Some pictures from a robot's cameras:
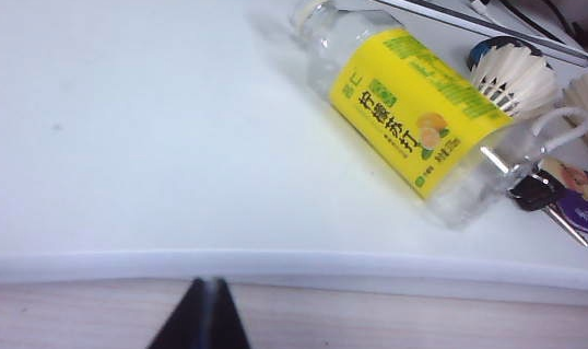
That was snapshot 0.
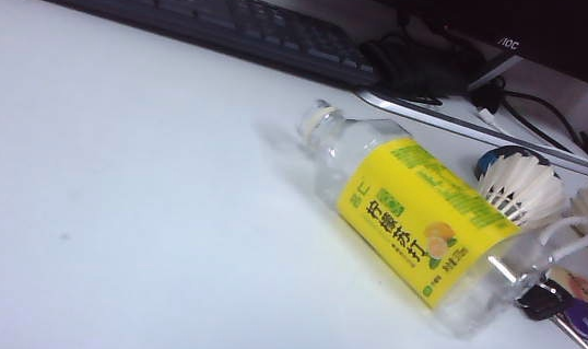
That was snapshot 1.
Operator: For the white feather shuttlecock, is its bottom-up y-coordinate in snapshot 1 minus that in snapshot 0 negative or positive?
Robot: Negative.
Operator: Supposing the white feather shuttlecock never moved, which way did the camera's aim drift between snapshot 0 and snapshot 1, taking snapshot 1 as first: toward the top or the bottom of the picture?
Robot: The bottom.
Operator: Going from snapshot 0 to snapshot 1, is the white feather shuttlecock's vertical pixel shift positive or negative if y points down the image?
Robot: Positive.
